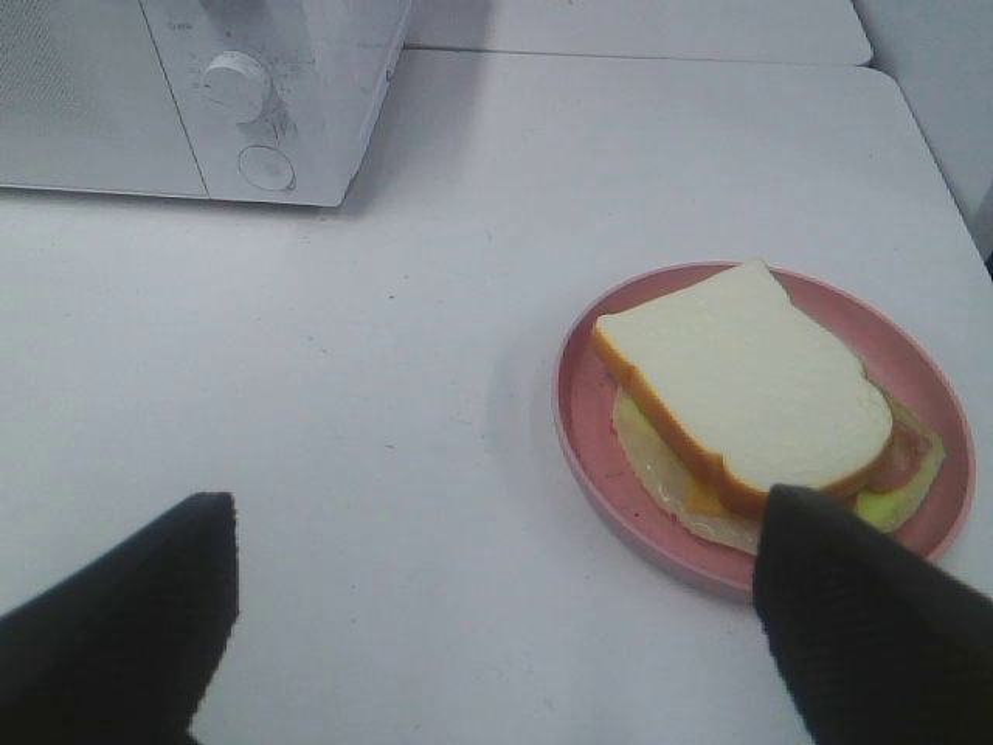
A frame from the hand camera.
distance, fingertips to the pink plate near <590, 443>	29 centimeters
side offset the sandwich near <743, 390>	Right by 12 centimeters
